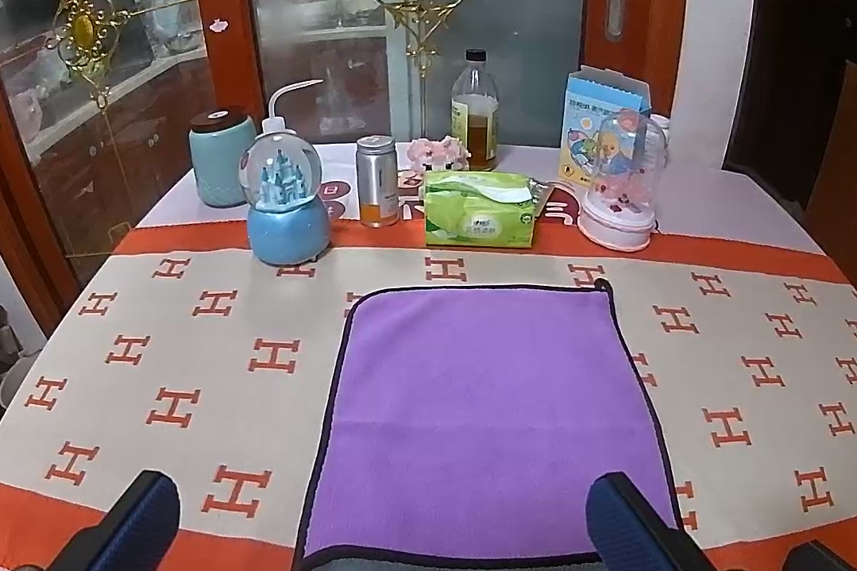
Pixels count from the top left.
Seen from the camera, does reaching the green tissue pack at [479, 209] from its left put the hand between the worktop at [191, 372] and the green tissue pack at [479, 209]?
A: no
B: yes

B

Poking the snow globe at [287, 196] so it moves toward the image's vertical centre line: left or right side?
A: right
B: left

B

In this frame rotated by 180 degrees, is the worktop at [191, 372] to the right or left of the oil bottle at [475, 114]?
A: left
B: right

B

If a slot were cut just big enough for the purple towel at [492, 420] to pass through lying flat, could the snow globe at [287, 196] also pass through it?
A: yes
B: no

A

